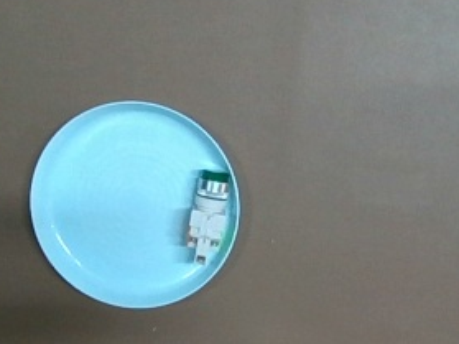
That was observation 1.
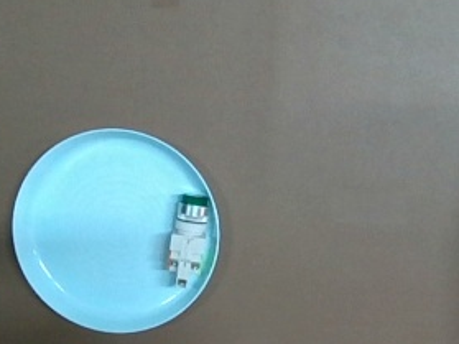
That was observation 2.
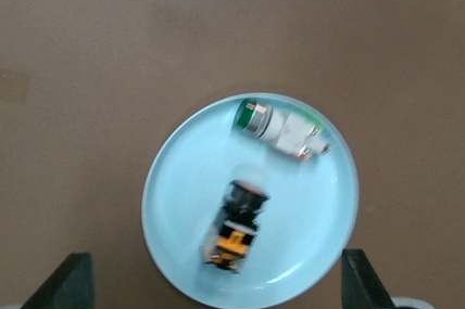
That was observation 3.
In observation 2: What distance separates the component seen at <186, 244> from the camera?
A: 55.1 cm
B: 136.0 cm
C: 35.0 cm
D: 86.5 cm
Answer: A
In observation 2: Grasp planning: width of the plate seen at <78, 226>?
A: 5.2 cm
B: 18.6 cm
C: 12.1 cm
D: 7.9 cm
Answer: B
